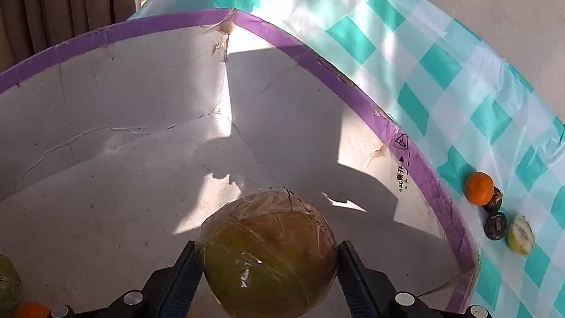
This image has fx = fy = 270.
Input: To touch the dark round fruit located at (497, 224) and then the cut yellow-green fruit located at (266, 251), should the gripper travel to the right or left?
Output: left
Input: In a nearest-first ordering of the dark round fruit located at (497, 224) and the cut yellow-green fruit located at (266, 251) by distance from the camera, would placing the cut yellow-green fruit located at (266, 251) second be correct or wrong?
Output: wrong
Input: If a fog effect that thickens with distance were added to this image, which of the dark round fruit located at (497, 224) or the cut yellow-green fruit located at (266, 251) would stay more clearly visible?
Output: the cut yellow-green fruit
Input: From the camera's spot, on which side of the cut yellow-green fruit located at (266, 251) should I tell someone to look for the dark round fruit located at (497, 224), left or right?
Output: right
